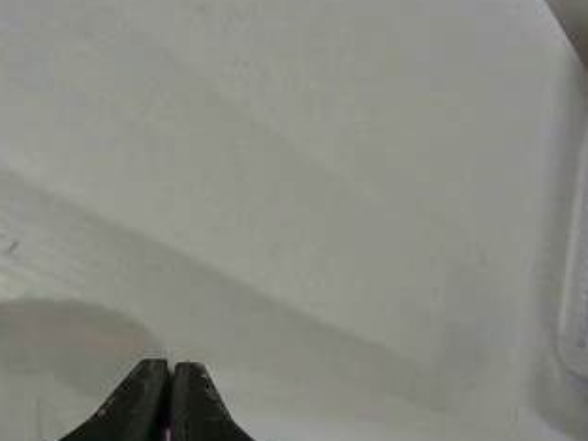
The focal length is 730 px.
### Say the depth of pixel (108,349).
276 mm.

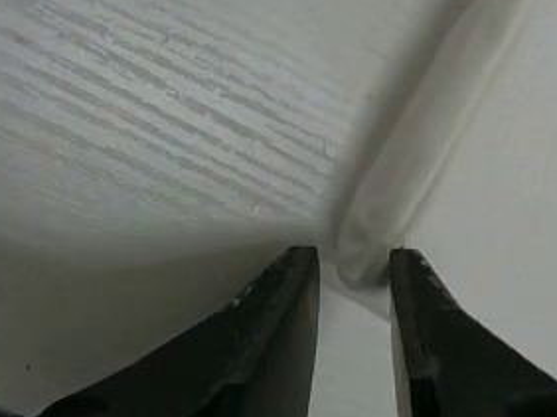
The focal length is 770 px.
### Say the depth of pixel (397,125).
162 mm.

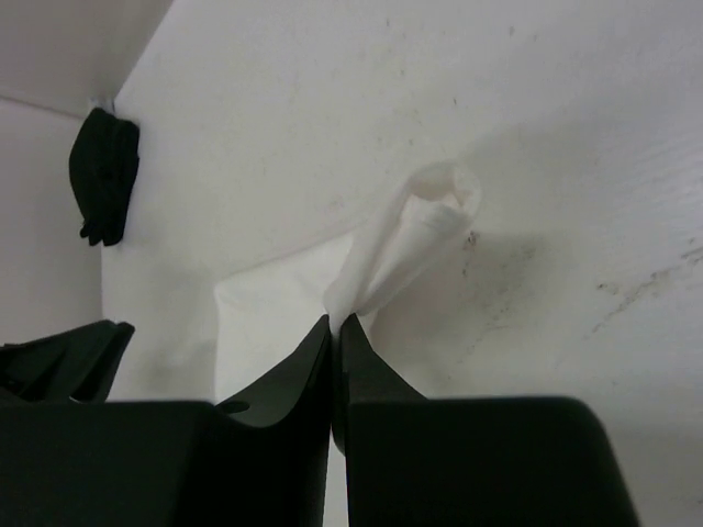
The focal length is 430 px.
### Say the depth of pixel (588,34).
193 mm.

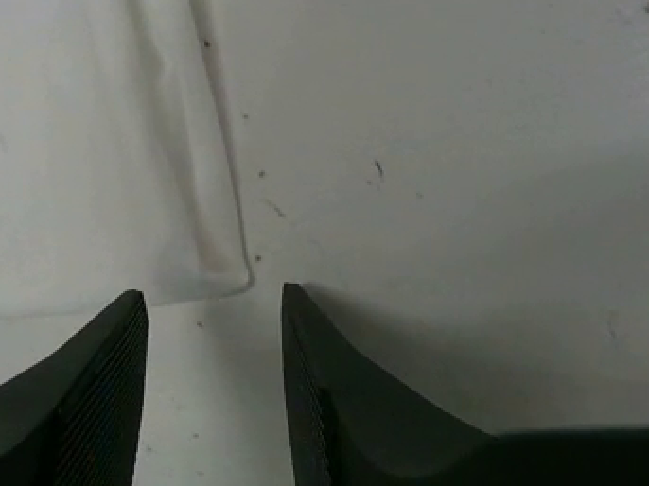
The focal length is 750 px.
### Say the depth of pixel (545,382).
126 mm.

